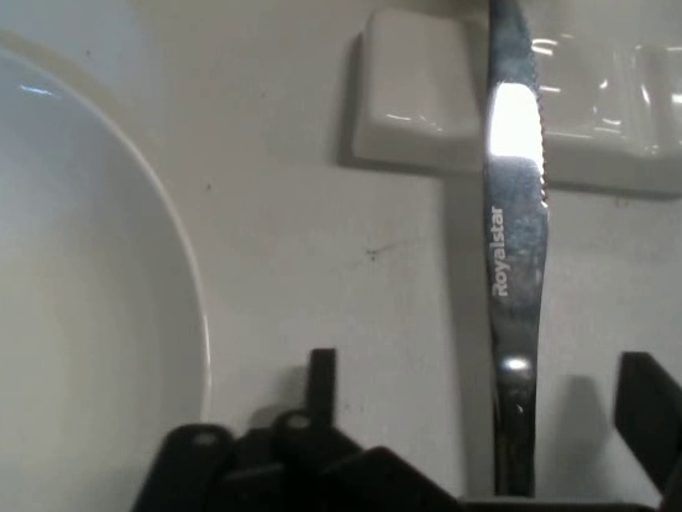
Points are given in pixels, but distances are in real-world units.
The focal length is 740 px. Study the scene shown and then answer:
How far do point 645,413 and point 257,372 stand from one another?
0.095m

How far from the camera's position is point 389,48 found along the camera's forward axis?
0.210m

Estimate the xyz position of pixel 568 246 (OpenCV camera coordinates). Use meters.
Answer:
(0.066, -0.003, 0.218)

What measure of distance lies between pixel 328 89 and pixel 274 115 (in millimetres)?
18

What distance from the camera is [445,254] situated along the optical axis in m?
0.213

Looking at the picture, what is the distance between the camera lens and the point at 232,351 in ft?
0.654

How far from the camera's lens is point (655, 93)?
0.704 ft

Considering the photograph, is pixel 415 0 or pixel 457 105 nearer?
pixel 457 105

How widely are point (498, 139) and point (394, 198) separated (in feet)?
0.113

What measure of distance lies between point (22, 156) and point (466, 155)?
118 mm

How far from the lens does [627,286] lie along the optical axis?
0.217m

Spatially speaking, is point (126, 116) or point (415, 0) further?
point (415, 0)

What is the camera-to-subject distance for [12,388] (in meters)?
0.185

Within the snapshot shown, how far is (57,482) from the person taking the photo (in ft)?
0.589

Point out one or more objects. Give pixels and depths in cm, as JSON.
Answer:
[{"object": "knife", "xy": [510, 243], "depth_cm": 19.6}]

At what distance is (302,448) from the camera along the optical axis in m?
0.124

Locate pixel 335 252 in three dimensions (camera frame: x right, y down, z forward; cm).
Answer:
(-0.2, -0.1, 21.0)
